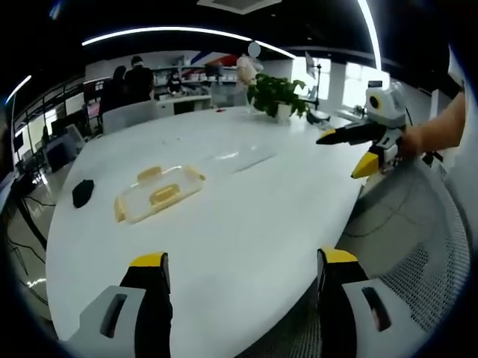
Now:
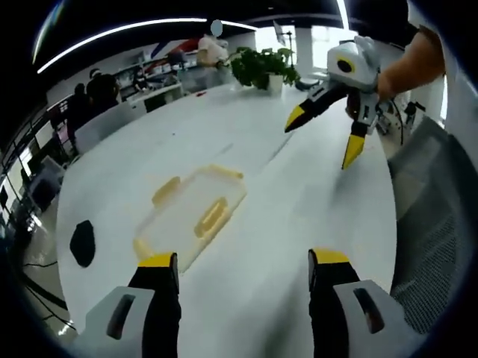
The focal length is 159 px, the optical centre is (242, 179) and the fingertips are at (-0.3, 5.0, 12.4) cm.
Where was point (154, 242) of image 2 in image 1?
[126, 203]
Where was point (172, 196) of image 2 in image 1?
[151, 179]
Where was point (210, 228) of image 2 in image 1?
[161, 201]
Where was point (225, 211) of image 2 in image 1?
[177, 195]
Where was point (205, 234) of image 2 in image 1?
[157, 204]
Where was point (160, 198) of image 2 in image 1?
[143, 177]
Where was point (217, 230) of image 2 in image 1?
[168, 205]
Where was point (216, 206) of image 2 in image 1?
[170, 188]
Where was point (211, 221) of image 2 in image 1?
[163, 196]
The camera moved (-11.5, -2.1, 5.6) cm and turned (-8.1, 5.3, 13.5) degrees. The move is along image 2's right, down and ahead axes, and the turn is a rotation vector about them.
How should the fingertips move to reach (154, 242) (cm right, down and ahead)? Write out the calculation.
Match in image 1: (126, 203)
Lens distortion: too large to triangulate
Estimated depth ≈ 18.5 cm
Right of the camera ≈ -12.5 cm
Down from the camera ≈ 8.9 cm
From the fingertips = (right, down, depth) - fingertips = (-12.5, 8.9, 18.5) - (-0.3, 5.0, 12.4) = (-12.2, 3.9, 6.1) cm
Between the fingers? no
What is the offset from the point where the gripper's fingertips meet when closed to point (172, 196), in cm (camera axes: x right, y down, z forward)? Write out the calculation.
Match in image 1: (151, 179)
Lens distortion: too large to triangulate
Estimated depth ≈ 24.1 cm
Right of the camera ≈ -11.6 cm
Down from the camera ≈ 2.8 cm
From the fingertips = (right, down, depth) - fingertips = (-11.6, 2.8, 24.1) - (-0.3, 5.0, 12.4) = (-11.3, -2.2, 11.7) cm
Between the fingers? no
